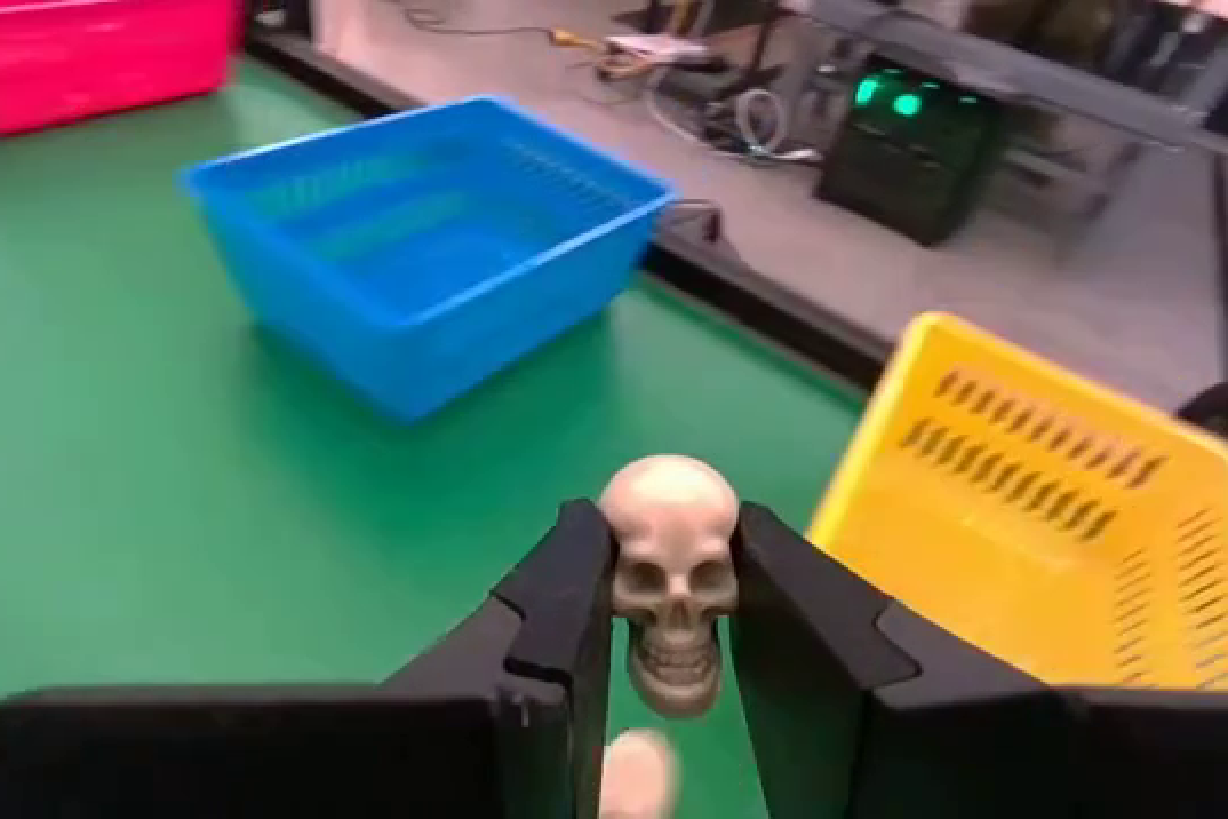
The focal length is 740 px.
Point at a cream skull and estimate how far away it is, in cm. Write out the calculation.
Position in the image: (671, 502)
Edge pixels: (668, 456), (668, 714)
Apparent size = 714 - 456 = 258 px
True size ≈ 3.4 cm
Depth = focal length · true size / apparent size = 740 · 3.4 / 258 = 9.8 cm
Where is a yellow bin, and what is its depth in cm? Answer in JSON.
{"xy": [1053, 518], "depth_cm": 27.4}
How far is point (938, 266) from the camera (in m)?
2.004
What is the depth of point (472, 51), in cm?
281.9
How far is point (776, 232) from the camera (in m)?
2.048
